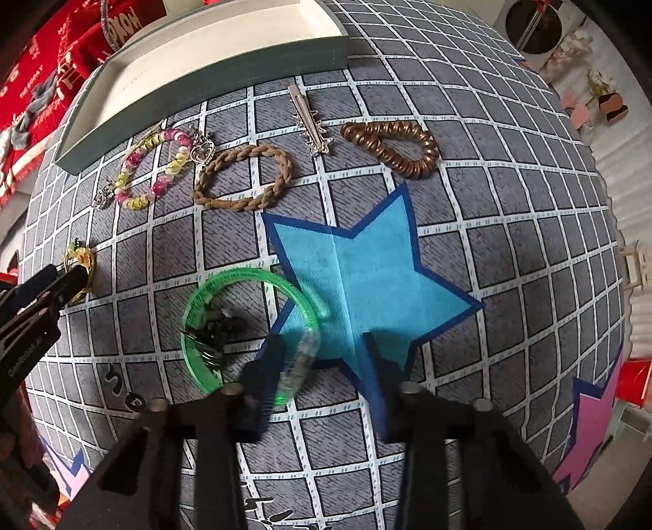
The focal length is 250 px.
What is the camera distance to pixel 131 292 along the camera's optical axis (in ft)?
0.414

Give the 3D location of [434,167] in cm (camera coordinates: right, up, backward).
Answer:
(6.9, 6.7, -12.9)

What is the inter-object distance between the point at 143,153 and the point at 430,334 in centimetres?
23.0

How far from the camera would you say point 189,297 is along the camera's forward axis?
12.5 cm

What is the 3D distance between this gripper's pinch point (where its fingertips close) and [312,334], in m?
0.013

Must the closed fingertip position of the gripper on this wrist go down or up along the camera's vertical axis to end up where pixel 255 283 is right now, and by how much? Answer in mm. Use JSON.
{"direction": "up", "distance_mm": 34}

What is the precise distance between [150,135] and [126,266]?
0.105 meters

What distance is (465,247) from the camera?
12.4cm

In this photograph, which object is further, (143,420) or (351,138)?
(351,138)

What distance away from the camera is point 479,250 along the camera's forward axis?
0.407 ft

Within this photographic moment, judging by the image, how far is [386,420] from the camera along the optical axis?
6.2 centimetres

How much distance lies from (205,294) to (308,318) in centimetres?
5.6

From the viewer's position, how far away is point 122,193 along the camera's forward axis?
134 millimetres

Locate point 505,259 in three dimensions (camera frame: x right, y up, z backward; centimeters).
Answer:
(11.4, 1.2, -12.3)

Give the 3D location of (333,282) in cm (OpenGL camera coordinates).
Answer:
(0.7, -0.2, -12.4)

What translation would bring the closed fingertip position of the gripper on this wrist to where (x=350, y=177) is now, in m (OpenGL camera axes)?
(0.016, 0.093, -0.002)

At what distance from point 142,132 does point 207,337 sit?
0.582 feet

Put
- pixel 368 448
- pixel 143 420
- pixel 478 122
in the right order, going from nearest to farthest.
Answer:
1. pixel 143 420
2. pixel 368 448
3. pixel 478 122

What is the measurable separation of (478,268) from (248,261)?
0.418 ft

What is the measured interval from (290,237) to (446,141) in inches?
4.74

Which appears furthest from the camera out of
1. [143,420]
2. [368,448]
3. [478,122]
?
[478,122]

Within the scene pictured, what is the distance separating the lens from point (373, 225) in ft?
0.417

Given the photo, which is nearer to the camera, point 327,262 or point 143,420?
point 143,420

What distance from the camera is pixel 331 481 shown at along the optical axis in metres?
0.111

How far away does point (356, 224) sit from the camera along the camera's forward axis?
127 mm

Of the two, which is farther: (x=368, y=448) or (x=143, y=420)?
(x=368, y=448)

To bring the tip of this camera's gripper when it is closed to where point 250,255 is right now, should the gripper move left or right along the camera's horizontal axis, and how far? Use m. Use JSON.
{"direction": "left", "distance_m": 0.037}
